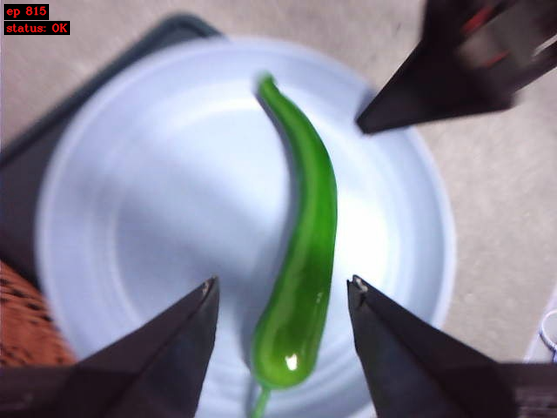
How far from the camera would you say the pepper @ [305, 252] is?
220 mm.
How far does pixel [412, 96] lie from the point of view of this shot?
215 mm.
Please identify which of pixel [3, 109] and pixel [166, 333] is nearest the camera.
Pixel [166, 333].
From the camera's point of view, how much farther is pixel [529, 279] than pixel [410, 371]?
247 mm.
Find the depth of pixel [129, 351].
85 mm.
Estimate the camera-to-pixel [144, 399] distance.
78 mm.
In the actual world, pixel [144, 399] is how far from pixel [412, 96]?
194 mm.
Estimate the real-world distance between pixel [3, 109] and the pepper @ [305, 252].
285 mm.
